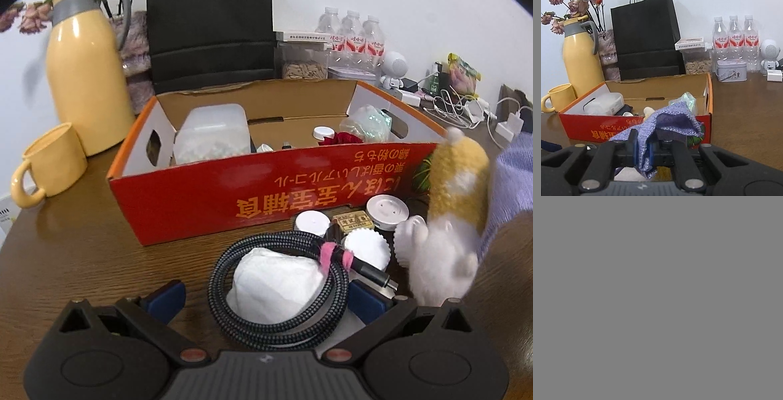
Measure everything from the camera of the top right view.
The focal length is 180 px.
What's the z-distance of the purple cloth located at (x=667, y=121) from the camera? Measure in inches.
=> That's 4.5 inches.
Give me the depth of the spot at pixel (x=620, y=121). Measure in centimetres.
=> The camera is 31.5 centimetres from the spot at pixel (x=620, y=121).
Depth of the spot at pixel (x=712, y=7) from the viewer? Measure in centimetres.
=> Depth: 62.1 centimetres.
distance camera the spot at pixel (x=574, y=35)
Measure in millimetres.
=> Depth: 559 millimetres.
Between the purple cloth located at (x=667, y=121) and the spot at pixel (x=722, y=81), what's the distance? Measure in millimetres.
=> Looks like 528 millimetres.
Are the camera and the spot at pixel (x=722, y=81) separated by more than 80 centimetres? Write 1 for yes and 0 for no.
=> 0
